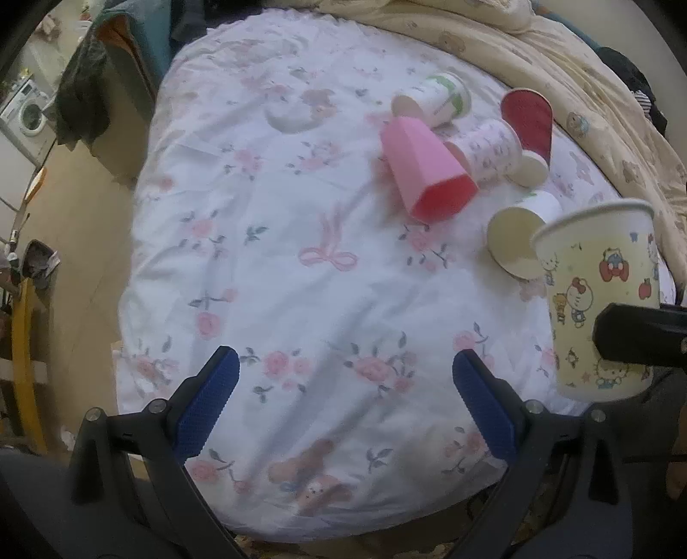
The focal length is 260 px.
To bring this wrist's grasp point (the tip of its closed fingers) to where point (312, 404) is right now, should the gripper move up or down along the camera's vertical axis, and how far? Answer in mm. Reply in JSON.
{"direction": "down", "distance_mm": 53}

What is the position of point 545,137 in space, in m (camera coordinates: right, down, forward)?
(0.252, -0.174, 0.227)

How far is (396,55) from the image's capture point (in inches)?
13.74

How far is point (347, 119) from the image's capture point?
0.27m

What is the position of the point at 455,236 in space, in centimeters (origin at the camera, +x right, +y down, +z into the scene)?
(10.4, -3.7, 23.3)

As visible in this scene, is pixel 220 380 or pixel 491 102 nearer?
pixel 220 380

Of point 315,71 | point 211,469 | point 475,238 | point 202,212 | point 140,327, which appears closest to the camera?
point 211,469

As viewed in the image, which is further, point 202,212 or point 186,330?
point 202,212

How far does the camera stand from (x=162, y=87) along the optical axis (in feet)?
0.91

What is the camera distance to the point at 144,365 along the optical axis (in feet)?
0.49

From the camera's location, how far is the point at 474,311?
0.21 metres

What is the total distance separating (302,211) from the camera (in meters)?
0.23

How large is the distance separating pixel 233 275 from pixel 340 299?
0.09 metres

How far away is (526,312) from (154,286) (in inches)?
12.64

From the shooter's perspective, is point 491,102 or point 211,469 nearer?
point 211,469

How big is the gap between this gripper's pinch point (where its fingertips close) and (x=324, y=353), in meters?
0.06

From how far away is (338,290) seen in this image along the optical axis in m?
0.20

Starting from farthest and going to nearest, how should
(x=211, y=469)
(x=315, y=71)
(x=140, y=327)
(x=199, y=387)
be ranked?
(x=315, y=71) → (x=140, y=327) → (x=211, y=469) → (x=199, y=387)

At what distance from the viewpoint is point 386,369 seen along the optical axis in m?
0.18

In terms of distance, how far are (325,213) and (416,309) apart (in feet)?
0.37

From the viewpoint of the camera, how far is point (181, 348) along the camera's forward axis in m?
0.16

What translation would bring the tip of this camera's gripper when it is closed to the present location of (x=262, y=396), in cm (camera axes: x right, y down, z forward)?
(-5.6, 4.7, 3.1)

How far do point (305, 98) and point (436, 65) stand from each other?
0.891ft

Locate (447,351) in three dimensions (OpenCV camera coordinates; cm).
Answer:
(8.1, 6.0, 19.4)

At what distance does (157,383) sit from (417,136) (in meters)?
0.29

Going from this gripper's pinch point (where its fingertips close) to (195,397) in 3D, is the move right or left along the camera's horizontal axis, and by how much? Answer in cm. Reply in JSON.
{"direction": "left", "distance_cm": 5.0}

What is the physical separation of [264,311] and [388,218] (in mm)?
133
